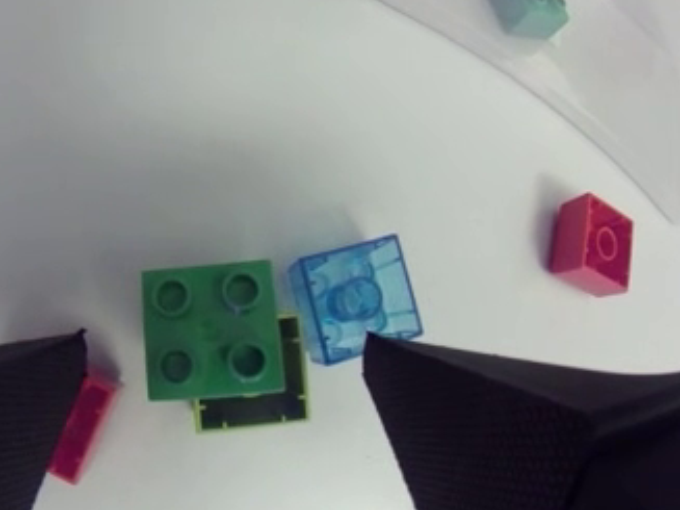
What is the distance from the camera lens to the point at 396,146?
0.174 metres

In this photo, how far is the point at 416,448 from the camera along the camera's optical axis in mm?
95

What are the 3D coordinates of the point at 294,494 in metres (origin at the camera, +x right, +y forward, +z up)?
(-0.011, 0.142, -0.079)

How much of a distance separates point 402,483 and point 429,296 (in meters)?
0.067

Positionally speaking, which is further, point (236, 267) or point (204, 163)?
point (204, 163)

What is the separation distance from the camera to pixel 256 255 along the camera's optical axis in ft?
0.498

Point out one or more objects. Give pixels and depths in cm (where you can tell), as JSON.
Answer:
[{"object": "magenta brick", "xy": [82, 425], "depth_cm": 11.1}, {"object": "container wall", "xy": [583, 82], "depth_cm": 19.4}, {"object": "green brick", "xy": [213, 325], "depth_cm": 10.5}, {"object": "clear blue brick", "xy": [358, 296]}, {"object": "loose red brick", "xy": [593, 242], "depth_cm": 17.3}]

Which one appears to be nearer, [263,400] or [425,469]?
[425,469]

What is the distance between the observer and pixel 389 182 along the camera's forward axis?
0.171 m

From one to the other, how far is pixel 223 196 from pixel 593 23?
0.581 feet

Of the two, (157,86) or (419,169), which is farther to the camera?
(419,169)

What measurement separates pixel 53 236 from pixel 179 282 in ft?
0.206

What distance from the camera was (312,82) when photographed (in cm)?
16.9

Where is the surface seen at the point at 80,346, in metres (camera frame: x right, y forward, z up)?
(-0.062, 0.102, -0.024)

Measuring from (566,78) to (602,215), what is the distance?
67mm

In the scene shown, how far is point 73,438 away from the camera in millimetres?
110

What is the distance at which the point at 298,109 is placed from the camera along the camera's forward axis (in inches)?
6.51

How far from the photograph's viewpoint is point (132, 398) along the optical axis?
132mm
